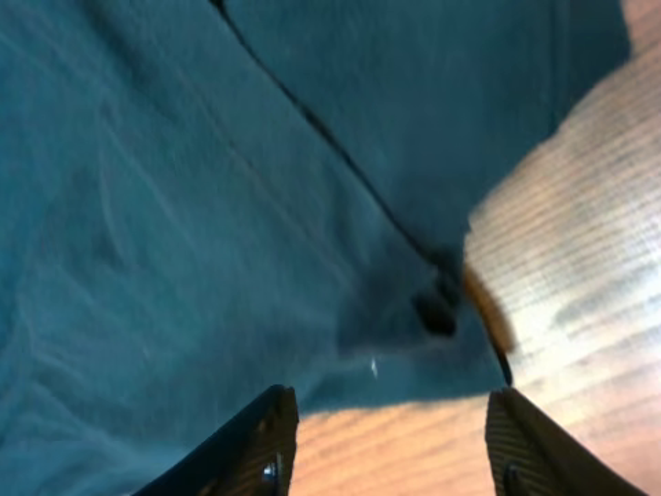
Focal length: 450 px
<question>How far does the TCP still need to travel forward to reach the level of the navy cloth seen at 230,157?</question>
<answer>That'd be 7.2 cm.</answer>
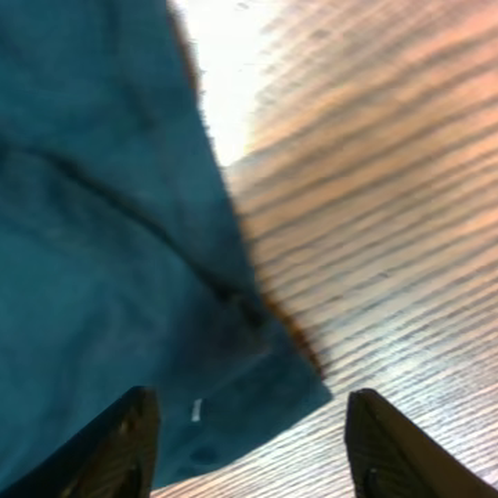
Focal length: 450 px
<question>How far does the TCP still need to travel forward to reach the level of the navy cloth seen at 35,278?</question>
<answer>That'd be 7.3 cm.</answer>
